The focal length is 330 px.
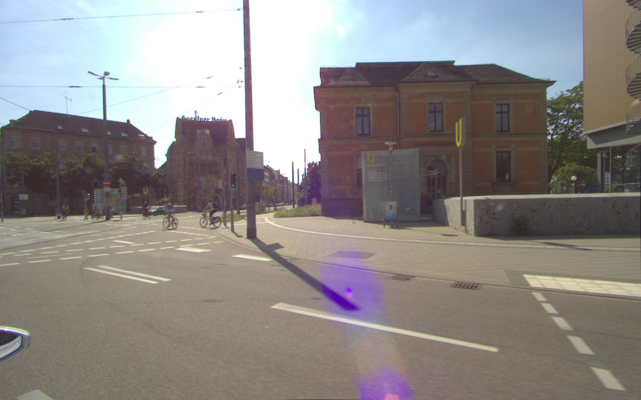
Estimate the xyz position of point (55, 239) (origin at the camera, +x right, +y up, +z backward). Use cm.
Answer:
(-1132, -137, -1399)

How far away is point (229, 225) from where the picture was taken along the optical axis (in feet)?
74.9

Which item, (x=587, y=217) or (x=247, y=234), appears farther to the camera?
(x=247, y=234)

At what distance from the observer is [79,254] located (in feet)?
33.5

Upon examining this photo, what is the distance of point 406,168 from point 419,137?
953 cm

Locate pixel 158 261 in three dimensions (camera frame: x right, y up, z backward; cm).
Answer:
(-445, -145, -896)

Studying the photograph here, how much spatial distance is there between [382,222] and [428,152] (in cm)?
1101

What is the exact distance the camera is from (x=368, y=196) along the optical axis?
20183 millimetres

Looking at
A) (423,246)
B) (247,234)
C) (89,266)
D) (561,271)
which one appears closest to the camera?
(561,271)

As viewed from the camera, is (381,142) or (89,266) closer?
(89,266)

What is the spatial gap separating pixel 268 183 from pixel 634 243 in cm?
5107

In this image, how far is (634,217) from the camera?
37.2 ft

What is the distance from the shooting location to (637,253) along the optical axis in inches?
328

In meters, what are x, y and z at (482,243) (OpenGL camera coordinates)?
(5.21, -1.17, -10.56)

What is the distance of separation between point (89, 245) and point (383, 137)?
75.1 ft

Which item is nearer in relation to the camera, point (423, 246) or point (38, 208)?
point (423, 246)

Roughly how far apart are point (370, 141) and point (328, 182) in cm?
507

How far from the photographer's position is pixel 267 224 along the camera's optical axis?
71.1 ft

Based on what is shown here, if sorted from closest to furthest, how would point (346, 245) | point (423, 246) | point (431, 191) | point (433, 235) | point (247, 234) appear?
point (423, 246), point (346, 245), point (433, 235), point (247, 234), point (431, 191)

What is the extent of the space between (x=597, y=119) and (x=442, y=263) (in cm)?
3631

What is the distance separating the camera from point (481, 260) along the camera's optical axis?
8269mm

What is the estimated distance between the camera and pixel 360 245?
11332mm

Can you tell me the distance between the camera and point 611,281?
20.2 ft
